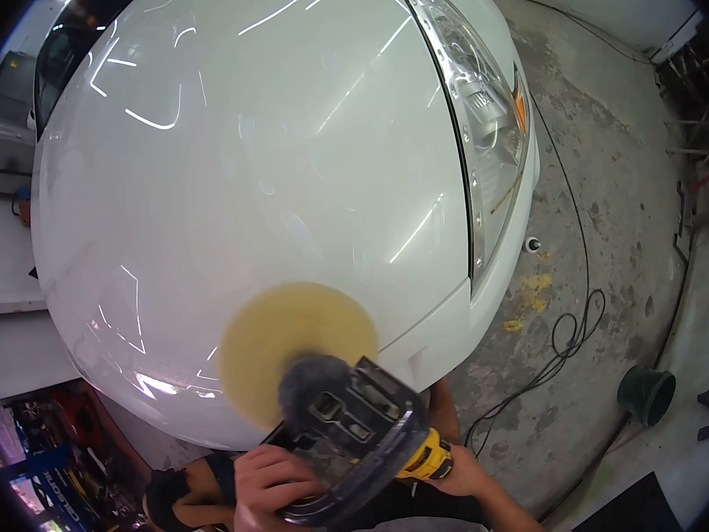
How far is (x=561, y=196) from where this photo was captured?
96.6 centimetres

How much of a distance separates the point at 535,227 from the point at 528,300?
0.320 meters

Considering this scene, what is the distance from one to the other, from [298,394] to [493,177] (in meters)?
0.443

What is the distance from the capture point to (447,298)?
1.319ft

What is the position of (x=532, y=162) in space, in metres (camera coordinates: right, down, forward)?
(0.334, -0.196, 0.407)

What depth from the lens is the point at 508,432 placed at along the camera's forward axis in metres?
0.979

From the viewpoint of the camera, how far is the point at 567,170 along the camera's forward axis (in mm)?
966

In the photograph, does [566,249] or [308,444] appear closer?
[308,444]

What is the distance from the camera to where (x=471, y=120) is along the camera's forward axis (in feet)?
1.026

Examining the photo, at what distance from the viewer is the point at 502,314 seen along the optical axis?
1.007 m

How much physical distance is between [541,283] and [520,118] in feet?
2.981

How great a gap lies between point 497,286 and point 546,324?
0.816 metres

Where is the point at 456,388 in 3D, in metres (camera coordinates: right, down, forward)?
(0.431, 0.523, 1.022)

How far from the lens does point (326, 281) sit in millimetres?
346

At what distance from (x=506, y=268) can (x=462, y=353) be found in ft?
0.628

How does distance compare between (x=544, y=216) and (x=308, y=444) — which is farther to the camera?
(x=544, y=216)

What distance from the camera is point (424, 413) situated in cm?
18.5

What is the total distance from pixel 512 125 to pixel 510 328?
932 mm

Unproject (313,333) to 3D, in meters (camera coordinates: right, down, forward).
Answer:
(-0.051, 0.083, 0.329)

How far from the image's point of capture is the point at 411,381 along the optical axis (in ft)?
1.631
